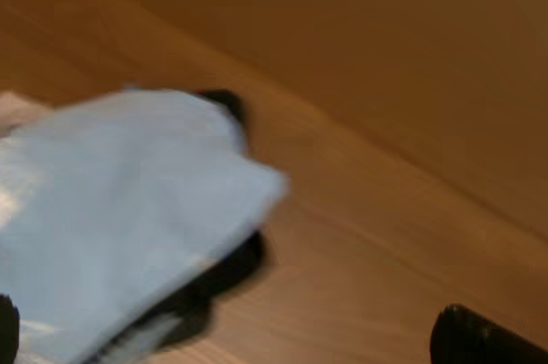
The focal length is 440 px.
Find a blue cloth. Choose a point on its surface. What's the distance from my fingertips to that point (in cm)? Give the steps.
Where the fingertips would meet: pixel (223, 319), depth ≈ 9.5 cm
Blue cloth: pixel (72, 216), depth ≈ 29.6 cm
Forward = object depth - fingertip depth = 29.6 - 9.5 = 20.1 cm
Right of the fingertips ≈ -10.4 cm
Down from the fingertips ≈ 0.1 cm
Distance = √(forward² + right² + down²) = √(20.1² + (-10.4)² + 0.1²) = 22.6 cm
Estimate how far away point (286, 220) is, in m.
0.562
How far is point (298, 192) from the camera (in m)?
0.585
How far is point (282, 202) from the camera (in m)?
0.569
